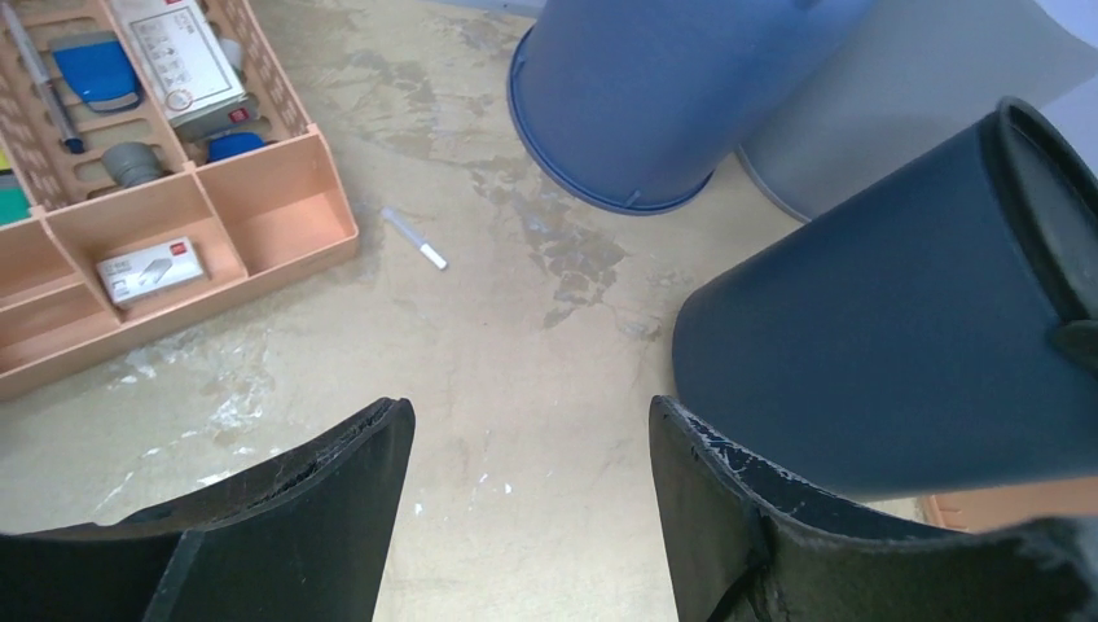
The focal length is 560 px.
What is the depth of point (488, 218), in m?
0.508
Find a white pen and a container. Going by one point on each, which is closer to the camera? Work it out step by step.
White pen: pixel (414, 239), depth ≈ 47.6 cm
Container: pixel (881, 350), depth ≈ 32.5 cm
Comparison: 32.5 < 47.6
Closer to the camera: container
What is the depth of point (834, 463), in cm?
37.6
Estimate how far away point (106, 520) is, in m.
0.358
